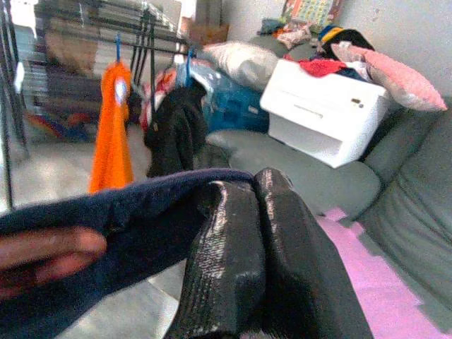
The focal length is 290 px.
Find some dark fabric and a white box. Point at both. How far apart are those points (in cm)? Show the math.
Dark fabric: at (174, 137), depth ≈ 78.4 cm
White box: at (327, 116), depth ≈ 88.9 cm
Gap across the image ≈ 46.2 cm
Depth gap = 88.9 − 78.4 = 10.5 cm
Straight-line distance = √(gap across the image² + depth gap²) = √(46.2² + 10.5²) = 47.4 cm
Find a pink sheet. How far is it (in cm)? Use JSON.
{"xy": [390, 305], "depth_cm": 67.9}
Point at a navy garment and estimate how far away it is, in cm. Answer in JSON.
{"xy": [150, 220], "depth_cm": 12.7}
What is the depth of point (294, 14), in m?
1.58
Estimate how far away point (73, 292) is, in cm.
14.9
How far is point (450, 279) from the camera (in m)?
0.77
